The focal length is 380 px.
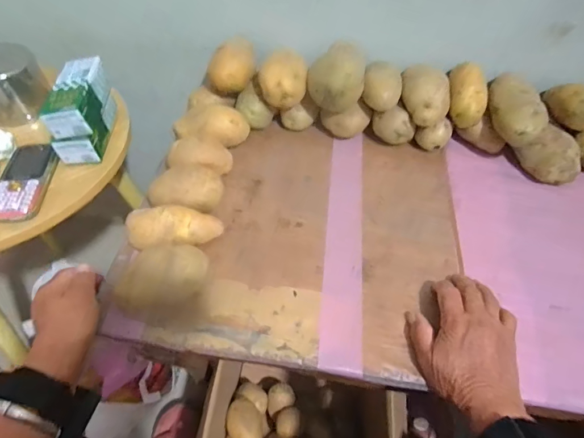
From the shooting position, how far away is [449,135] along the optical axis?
0.57 metres

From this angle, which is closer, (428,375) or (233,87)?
(428,375)

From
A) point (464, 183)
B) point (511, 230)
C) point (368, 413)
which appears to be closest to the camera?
point (511, 230)

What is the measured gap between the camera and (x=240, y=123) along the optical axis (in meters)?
0.54

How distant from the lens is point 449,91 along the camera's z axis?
543mm

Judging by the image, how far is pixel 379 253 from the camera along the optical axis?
0.47 m

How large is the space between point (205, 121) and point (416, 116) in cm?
30.0

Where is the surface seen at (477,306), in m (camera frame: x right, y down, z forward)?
(0.190, 0.089, 0.388)

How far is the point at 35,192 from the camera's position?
456 millimetres

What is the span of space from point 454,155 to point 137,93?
0.57 meters

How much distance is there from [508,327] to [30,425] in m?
0.44

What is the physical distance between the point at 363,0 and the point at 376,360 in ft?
1.54

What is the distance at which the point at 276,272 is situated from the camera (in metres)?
0.45

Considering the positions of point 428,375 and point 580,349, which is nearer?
point 428,375

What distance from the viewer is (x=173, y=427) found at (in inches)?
28.83

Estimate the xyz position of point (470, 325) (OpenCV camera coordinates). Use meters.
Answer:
(0.173, 0.103, 0.368)

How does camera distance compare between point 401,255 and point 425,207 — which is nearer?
point 401,255

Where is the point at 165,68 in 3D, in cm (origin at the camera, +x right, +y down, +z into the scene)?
(-22.2, -26.2, 66.4)

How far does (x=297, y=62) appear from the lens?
0.55m

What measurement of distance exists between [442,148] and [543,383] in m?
0.34

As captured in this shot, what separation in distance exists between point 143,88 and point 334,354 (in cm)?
58.4

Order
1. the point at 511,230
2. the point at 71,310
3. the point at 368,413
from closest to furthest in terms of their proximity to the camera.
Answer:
the point at 71,310 < the point at 511,230 < the point at 368,413

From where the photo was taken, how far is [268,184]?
1.764 feet
